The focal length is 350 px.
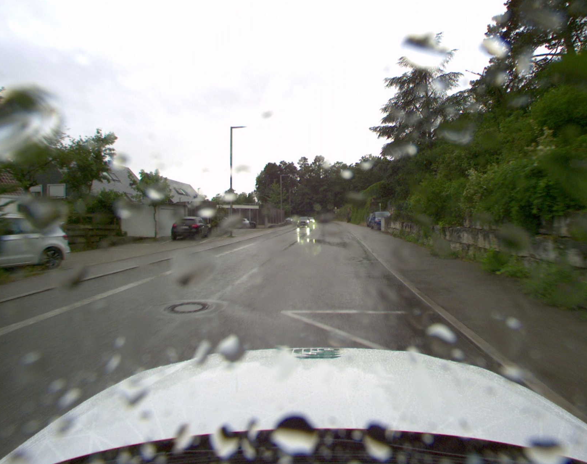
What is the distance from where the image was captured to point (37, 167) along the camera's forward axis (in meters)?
20.5

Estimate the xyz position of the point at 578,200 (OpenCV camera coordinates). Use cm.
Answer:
(544, -60, 647)

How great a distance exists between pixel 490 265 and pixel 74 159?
756 inches

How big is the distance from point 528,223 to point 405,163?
62.6ft

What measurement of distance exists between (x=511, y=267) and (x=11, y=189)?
10.9 metres

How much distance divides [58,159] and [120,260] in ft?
32.4

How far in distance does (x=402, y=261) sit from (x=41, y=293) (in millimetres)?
9410

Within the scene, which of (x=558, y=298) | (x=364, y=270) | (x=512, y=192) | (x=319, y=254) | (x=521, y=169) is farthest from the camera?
(x=319, y=254)

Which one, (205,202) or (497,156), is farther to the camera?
(205,202)

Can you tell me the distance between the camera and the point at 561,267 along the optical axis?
548 centimetres

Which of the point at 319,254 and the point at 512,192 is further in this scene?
the point at 319,254

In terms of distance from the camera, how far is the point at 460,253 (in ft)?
36.2

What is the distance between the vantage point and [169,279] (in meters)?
8.85

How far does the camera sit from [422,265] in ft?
33.8

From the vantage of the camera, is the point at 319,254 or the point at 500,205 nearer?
the point at 500,205

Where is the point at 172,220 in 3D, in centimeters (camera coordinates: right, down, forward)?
(-853, -82, 2521)

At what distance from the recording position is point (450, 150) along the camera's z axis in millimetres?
20272

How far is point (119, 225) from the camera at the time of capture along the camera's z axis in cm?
2428

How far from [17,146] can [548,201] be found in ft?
67.1

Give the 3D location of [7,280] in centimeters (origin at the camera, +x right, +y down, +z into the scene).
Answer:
(-654, 109, 839)

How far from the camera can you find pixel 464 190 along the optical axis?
11.1m

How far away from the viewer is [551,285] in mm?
5824

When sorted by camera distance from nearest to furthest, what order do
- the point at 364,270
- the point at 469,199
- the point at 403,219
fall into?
the point at 364,270, the point at 469,199, the point at 403,219
